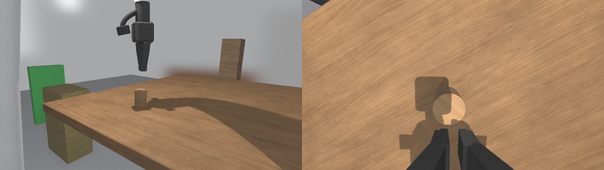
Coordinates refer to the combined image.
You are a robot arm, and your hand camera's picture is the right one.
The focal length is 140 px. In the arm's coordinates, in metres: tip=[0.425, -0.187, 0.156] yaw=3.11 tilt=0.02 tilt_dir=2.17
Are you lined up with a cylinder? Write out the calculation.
Cylinder: pixel (448, 106)
Where the gripper would land: (448, 113)
Gap right in the picture ~ 0.001 m
Gap up in the picture ~ 0.009 m
Picture right, in the arm's axes = (cos(yaw), sin(yaw)) = (cos(3.11), sin(3.11)) = (-1.000, 0.032)
Picture up, in the arm's axes = (-sin(yaw), cos(yaw)) = (-0.032, -1.000)
Move = gap right * picture right + gap up * picture up = 0.001 * (-1.000, 0.032) + 0.009 * (-0.032, -1.000) = (-0.001, -0.009) m
Target = tip + move = (0.425, -0.187) + (-0.001, -0.009) = (0.424, -0.196) m
Length of the move = sqrt((-0.001)**2 + (-0.009)**2) = 0.009 m
Lined up (within 0.02 m)? 0.009 < 0.02, so yes
